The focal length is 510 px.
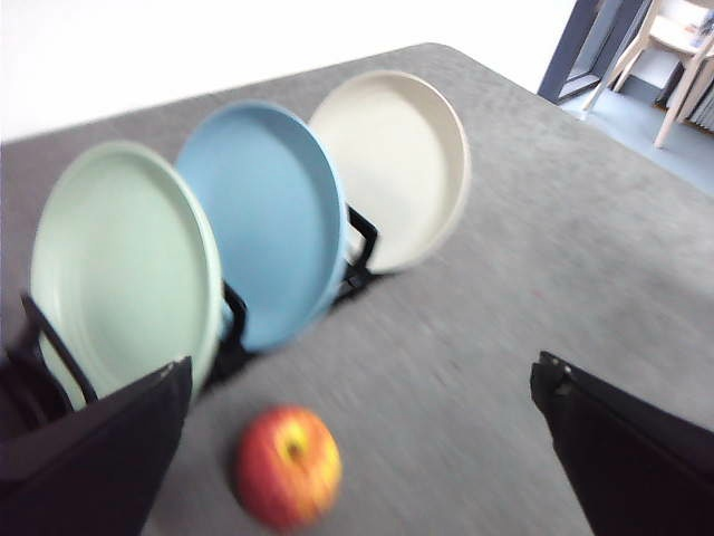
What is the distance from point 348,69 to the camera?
36.03 inches

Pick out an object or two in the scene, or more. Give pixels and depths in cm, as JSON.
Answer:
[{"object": "rack", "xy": [369, 231], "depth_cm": 50.1}]

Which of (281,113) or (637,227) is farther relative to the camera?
(637,227)

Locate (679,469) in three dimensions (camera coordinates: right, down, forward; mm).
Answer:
(51, 33, 83)

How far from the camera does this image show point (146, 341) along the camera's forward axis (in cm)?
37.8

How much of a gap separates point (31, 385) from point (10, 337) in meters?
0.08

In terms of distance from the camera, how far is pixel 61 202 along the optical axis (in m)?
0.40

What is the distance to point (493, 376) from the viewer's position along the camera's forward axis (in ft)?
1.62

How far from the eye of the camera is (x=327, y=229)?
0.40 meters

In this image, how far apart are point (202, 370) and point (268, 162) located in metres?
0.19

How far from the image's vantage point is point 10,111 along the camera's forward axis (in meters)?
0.59

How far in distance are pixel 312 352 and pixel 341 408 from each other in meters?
0.06

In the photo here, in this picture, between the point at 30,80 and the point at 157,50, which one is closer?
the point at 30,80

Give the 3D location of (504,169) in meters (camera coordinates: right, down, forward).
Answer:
(0.212, -0.152, 0.771)

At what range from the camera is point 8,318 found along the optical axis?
45.1cm

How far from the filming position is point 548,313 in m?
0.57

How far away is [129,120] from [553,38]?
1227mm

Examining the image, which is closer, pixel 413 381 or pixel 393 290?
pixel 413 381
